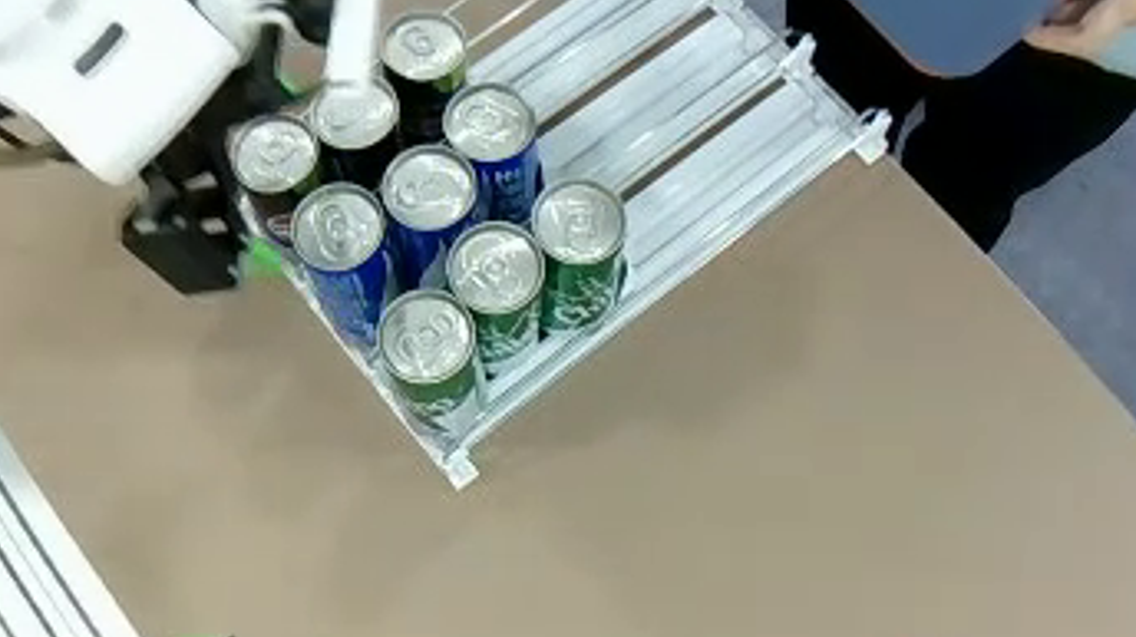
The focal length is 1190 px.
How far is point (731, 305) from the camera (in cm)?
76.8
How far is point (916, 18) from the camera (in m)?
0.556
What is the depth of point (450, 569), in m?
0.719
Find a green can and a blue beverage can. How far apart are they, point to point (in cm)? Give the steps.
Green can: pixel (497, 265), depth ≈ 62.9 cm
Blue beverage can: pixel (430, 193), depth ≈ 64.1 cm
Gap in the image plane ≈ 5.5 cm
Depth gap = 64.1 - 62.9 = 1.2 cm
Straight-line distance = sqrt(gap in the image plane^2 + depth gap^2) = sqrt(5.5^2 + 1.2^2) = 5.6 cm
